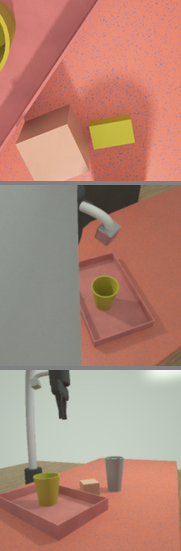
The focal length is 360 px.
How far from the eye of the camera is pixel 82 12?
1.080 feet

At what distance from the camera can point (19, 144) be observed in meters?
0.319

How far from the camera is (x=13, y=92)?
353 millimetres

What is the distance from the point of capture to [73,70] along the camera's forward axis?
35.0 centimetres

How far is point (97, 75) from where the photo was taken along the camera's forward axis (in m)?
0.352

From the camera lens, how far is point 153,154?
0.379 meters

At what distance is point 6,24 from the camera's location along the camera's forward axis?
253mm
